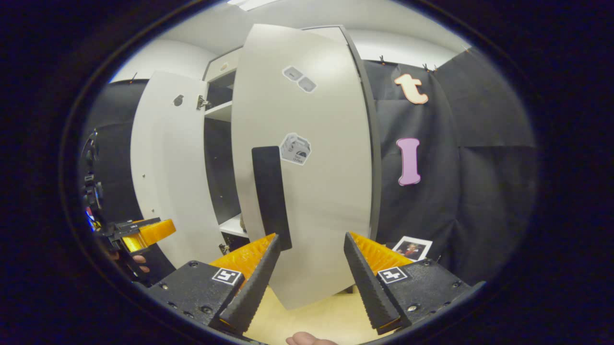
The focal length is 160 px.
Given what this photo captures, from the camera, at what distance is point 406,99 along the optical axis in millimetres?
733

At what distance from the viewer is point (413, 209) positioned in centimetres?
84.7

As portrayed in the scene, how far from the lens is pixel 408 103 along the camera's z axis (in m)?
0.731

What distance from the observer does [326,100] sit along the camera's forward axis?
258 mm

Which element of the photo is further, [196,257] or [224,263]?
[196,257]

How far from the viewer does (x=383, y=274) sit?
0.064 metres

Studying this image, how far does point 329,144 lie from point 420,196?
92.1cm

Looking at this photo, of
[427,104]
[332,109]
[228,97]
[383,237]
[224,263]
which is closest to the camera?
[224,263]

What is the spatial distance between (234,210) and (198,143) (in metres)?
0.332

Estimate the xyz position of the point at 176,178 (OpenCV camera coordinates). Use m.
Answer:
(-0.359, 0.006, 0.303)

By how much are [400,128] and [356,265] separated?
978mm

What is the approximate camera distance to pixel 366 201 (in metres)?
0.297

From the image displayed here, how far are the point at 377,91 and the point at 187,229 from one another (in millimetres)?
1245

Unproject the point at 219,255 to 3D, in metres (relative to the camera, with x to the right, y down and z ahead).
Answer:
(-0.320, 0.323, 0.413)

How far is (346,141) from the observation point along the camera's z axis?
0.904 feet

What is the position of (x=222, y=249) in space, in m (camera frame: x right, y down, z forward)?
(-0.314, 0.304, 0.439)

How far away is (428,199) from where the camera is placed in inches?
31.33

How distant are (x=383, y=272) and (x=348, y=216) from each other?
23.5 cm

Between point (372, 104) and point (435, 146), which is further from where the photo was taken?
point (435, 146)

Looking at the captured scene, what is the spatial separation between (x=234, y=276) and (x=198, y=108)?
0.550m

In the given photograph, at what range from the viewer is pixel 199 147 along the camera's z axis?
0.398 metres

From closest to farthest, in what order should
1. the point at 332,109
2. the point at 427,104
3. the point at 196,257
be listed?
the point at 332,109 < the point at 196,257 < the point at 427,104

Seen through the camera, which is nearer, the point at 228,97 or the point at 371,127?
the point at 371,127
